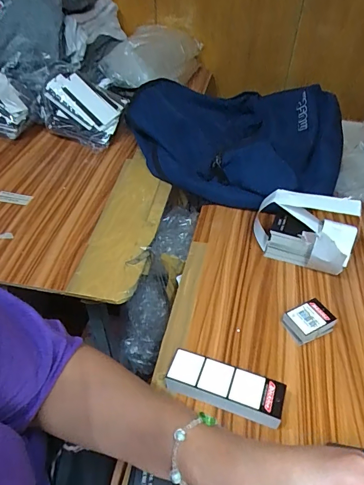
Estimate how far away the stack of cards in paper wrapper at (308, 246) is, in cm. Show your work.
Opposite edges: (254, 217), (355, 239)
Physical size ≈ 14.6 cm
Size in pixels = √((355 - 254)² + (239 - 217)²) = 103 px
Focal length ≈ 370 px
Distance = focal length × physical size / size in pixels = 370 × 14.6 / 103 = 52.4 cm
